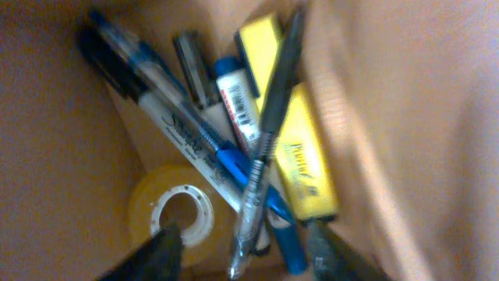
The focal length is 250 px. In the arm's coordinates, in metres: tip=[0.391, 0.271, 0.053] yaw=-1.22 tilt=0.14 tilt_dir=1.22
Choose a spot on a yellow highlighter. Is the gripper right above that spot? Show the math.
Yellow highlighter: at (300, 156)
Where the gripper would land: (254, 190)
Gap right in the image: about 0.022 m
Gap up in the image: about 0.012 m
Image right, in the arm's axes = (cos(yaw), sin(yaw)) = (cos(-1.22), sin(-1.22)) = (0.344, -0.939)
Image up, in the arm's axes = (-sin(yaw), cos(yaw)) = (0.939, 0.344)
Move = gap right * image right + gap up * image up = 0.022 * (0.344, -0.939) + 0.012 * (0.939, 0.344) = (0.019, -0.017) m
New position = tip + move = (0.391, 0.271) + (0.019, -0.017) = (0.410, 0.254) m
Distance to move = sqrt(0.019^2 + (-0.017)^2) = 0.025 m
Lined up (within 0.02 m)? 0.025 >= 0.02, so no
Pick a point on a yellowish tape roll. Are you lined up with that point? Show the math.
Yellowish tape roll: at (175, 198)
Where the gripper would land: (254, 190)
Gap right in the image: about -0.044 m
Gap up in the image: about -0.014 m
Image right, in the arm's axes = (cos(yaw), sin(yaw)) = (cos(-1.22), sin(-1.22)) = (0.344, -0.939)
Image up, in the arm's axes = (-sin(yaw), cos(yaw)) = (0.939, 0.344)
Move = gap right * image right + gap up * image up = -0.044 * (0.344, -0.939) + (-0.014) * (0.939, 0.344) = (-0.028, 0.036) m
New position = tip + move = (0.391, 0.271) + (-0.028, 0.036) = (0.363, 0.307) m
Distance to move = sqrt((-0.028)^2 + 0.036^2) = 0.046 m
Lined up (within 0.02 m)? 0.046 >= 0.02, so no
